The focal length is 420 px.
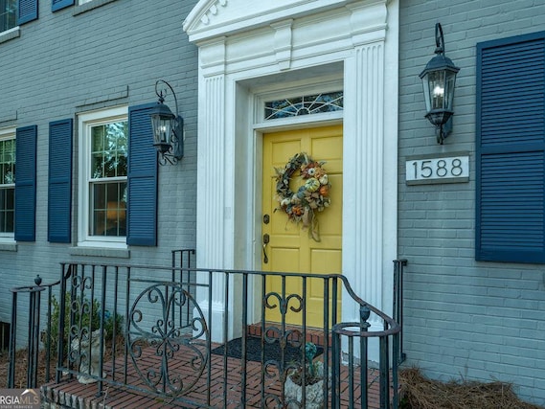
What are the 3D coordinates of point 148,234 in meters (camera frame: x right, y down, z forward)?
(-1.35, 0.32, 4.61)

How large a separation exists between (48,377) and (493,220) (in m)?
3.57

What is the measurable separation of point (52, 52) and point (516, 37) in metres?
5.55

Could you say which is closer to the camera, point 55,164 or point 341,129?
point 341,129

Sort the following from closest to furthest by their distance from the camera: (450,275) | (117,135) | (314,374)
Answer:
(314,374) → (450,275) → (117,135)

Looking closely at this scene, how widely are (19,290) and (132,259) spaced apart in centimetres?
138

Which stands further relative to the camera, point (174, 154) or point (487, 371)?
point (174, 154)

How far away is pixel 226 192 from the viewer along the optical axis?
4090 millimetres

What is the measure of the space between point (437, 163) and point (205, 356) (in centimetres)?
225

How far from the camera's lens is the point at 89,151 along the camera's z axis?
5424mm

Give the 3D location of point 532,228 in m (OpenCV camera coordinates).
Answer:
(1.79, 0.16, 2.82)

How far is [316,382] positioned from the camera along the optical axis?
8.45 ft

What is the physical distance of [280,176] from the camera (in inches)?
161

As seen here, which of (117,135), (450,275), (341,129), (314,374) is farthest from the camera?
(117,135)

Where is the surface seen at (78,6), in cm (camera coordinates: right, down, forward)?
(-251, -257, 548)

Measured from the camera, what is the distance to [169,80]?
4.59 m

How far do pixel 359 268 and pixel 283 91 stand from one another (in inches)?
76.1

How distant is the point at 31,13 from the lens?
5964mm

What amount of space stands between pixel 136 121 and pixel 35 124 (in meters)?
2.02

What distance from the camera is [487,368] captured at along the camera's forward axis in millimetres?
2961

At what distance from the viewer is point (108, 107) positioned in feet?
16.8

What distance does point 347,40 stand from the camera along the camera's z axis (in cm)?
353

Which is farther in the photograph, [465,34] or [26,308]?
[26,308]
